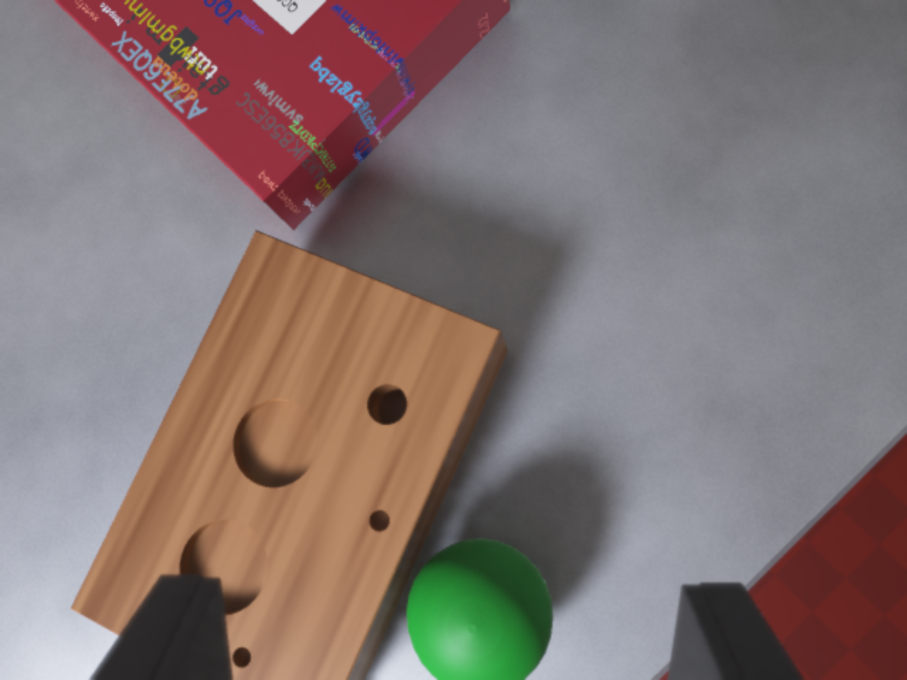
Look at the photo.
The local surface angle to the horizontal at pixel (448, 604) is 24°.
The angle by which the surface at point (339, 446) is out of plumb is 90°.
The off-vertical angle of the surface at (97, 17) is 90°.
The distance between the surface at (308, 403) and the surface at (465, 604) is 3 in.
